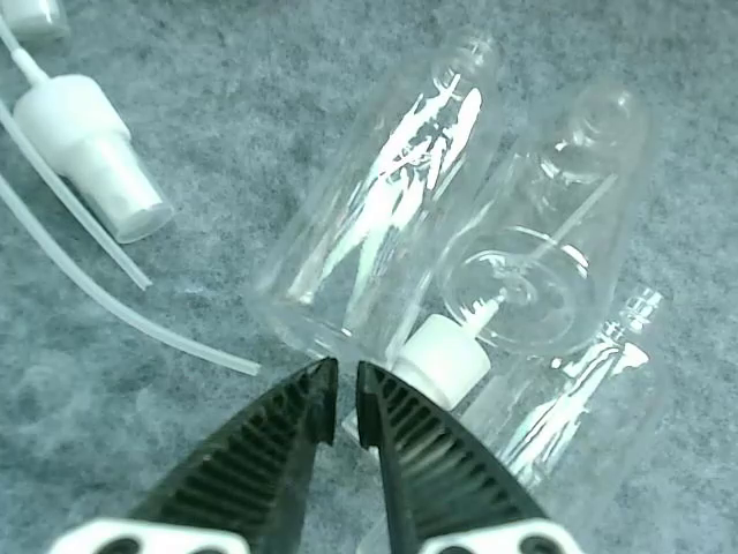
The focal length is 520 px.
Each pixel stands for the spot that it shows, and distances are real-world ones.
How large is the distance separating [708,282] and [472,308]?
0.099m

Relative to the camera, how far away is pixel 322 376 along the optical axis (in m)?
0.115

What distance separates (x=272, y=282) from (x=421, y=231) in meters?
0.046

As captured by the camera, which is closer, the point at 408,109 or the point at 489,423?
the point at 489,423

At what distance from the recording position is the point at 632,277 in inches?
7.10

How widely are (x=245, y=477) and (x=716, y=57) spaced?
258 millimetres

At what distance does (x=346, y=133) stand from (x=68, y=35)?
0.279 feet

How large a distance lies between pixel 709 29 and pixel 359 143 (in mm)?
183

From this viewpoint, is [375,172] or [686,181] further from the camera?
[686,181]

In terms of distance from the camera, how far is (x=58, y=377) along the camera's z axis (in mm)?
126

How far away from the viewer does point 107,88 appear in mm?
150

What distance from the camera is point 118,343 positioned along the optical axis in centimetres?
13.1

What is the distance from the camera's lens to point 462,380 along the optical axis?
13.5 centimetres

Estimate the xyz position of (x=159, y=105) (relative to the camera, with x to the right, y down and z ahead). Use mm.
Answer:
(-65, -50, 153)

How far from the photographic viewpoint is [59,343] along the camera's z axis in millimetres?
128

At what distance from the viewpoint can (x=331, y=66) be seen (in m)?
0.172

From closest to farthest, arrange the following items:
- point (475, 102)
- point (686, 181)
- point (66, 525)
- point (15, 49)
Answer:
point (66, 525) < point (15, 49) < point (475, 102) < point (686, 181)

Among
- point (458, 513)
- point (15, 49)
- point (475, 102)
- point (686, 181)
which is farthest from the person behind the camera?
point (686, 181)

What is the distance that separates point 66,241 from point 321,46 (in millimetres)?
99

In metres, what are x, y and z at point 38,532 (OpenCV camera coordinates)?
(-0.077, 0.057, 0.116)

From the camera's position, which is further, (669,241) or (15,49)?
(669,241)

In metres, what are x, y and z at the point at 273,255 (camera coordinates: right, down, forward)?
(-0.031, -0.006, 0.149)

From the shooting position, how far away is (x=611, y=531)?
0.153 metres
